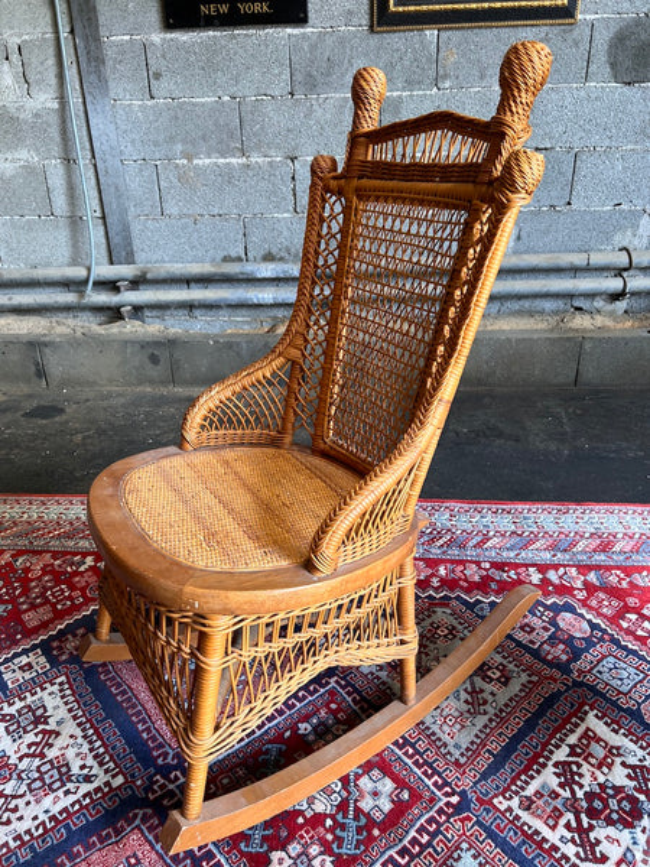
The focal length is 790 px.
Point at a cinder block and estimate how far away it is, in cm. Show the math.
Location: (493, 46)
Opposite edges: (438, 58), (588, 48)
Apparent size = √((588 - 438)² + (58 - 48)²) = 150 px
Actual size ≈ 43.9 cm
Depth = focal length · actual size / apparent size = 790 · 43.9 / 150 = 231.2 cm
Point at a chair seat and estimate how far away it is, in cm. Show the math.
Location: (236, 505)
Opposite edges: (123, 507), (354, 484)
Apparent size = √((354 - 123)² + (507 - 484)²) = 232 px
Actual size ≈ 33.5 cm
Depth = focal length · actual size / apparent size = 790 · 33.5 / 232 = 114.1 cm
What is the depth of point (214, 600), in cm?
93.1
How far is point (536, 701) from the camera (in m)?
1.244
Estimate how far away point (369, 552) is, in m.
1.043
